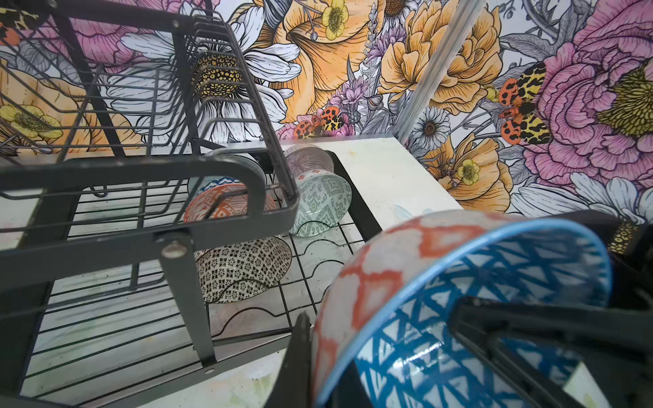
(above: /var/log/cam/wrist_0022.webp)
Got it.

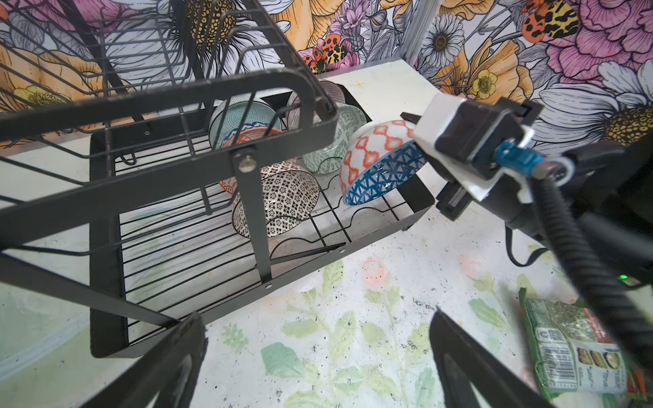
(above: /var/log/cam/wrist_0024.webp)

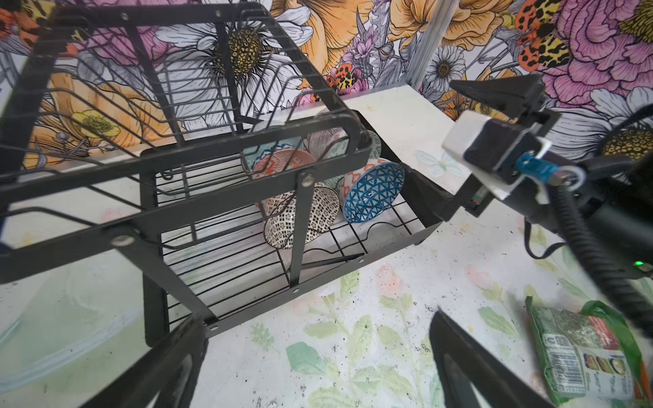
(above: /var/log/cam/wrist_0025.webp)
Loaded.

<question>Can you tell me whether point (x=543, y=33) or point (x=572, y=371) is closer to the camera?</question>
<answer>Point (x=572, y=371) sits closer.</answer>
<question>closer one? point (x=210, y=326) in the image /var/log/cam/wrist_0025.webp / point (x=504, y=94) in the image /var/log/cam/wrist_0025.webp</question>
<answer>Point (x=504, y=94) in the image /var/log/cam/wrist_0025.webp, it seems.</answer>
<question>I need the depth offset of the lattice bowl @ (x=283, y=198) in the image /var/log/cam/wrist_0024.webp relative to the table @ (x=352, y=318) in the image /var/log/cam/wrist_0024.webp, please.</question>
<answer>The lattice bowl @ (x=283, y=198) in the image /var/log/cam/wrist_0024.webp is 4.6 cm farther back.</answer>
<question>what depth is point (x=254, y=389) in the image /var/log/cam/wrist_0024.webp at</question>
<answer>25.2 cm, roughly.</answer>
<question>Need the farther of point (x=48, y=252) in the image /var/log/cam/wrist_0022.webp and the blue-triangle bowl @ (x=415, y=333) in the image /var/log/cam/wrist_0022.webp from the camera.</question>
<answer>The blue-triangle bowl @ (x=415, y=333) in the image /var/log/cam/wrist_0022.webp sits farther back.</answer>
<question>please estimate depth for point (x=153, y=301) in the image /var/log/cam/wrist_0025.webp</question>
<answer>Around 25.2 cm.</answer>
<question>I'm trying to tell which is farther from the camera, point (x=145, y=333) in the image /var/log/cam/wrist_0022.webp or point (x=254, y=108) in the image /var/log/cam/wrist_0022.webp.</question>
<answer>Point (x=145, y=333) in the image /var/log/cam/wrist_0022.webp, I'd say.</answer>
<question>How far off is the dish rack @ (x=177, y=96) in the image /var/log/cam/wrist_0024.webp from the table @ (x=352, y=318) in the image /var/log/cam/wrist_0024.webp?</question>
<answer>Somewhere around 30.4 cm.</answer>
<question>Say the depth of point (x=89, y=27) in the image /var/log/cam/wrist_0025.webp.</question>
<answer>Looks like 23.9 cm.</answer>
